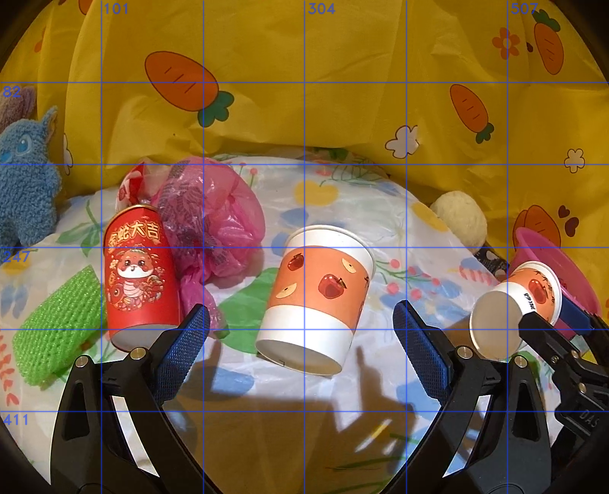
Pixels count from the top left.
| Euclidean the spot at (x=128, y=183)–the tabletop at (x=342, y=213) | 0.249 metres |
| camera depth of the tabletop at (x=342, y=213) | 0.292 metres |
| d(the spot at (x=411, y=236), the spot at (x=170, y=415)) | 0.305 metres |
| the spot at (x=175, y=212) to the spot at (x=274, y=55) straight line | 0.248 metres |
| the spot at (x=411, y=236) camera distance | 0.274 metres |
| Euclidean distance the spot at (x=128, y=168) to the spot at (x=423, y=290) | 0.389 metres |
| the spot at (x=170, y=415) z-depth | 0.095 metres |
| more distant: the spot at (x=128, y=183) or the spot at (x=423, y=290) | the spot at (x=423, y=290) |
